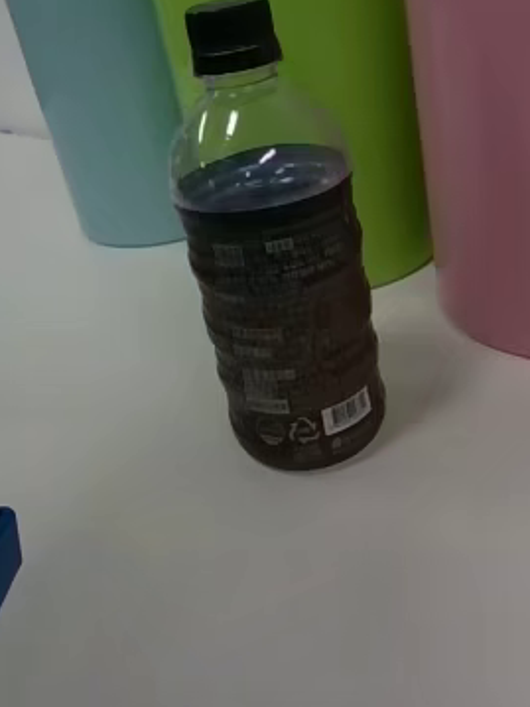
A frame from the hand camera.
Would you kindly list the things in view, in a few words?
Dark-filled bottle, light blue, lime green and pink containers, blue object at edge, white surface
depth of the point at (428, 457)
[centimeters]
Roughly 31.9 centimetres.
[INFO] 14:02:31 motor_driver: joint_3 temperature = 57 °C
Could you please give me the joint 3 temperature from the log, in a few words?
57 °C
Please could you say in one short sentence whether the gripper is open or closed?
I can't tell, because the gripper's jaws aren't clearly visible in the photo.
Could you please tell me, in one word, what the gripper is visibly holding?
Nothing
